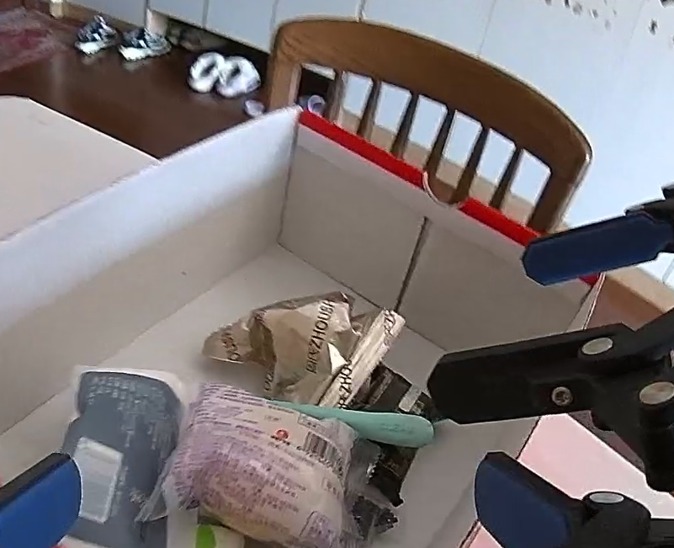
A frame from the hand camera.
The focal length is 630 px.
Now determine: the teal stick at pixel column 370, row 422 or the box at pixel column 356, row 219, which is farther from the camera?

the box

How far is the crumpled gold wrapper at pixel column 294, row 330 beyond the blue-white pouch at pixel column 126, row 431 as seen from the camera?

approx. 7.4 centimeters

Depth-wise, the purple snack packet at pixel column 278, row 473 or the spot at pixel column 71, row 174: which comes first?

the purple snack packet at pixel column 278, row 473

